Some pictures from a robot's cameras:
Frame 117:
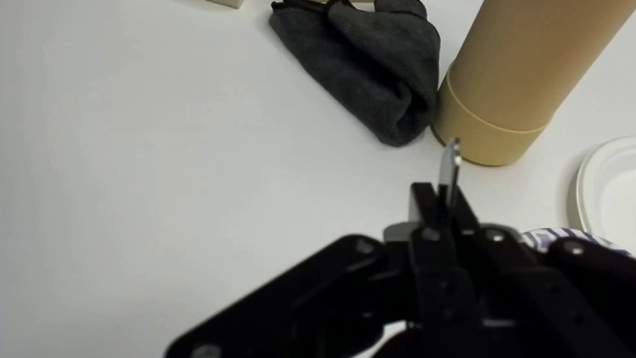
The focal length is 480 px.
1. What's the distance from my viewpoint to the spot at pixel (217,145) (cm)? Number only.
36.5
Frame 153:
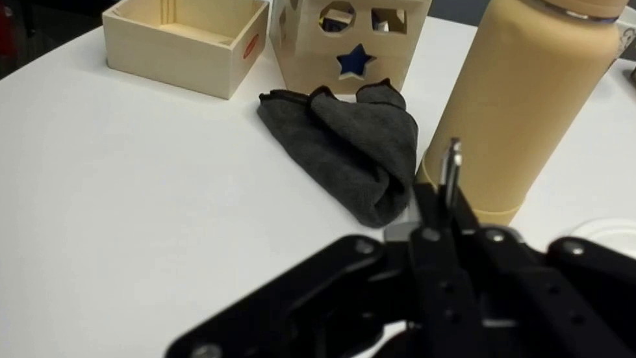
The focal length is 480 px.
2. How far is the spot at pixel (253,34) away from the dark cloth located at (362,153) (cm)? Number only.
19.9
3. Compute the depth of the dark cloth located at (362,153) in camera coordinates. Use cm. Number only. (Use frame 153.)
43.4
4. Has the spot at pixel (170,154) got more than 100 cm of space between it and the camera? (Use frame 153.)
no
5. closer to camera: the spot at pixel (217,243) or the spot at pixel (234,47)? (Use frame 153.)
spot at pixel (217,243)
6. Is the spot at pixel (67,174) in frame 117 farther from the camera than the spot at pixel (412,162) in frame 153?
no
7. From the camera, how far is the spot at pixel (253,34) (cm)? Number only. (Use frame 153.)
52.6
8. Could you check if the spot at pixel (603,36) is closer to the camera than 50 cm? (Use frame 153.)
yes
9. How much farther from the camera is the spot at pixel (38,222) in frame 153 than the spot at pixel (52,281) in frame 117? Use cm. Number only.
6.9
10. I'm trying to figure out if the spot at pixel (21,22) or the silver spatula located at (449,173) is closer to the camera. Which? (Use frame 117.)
silver spatula located at (449,173)
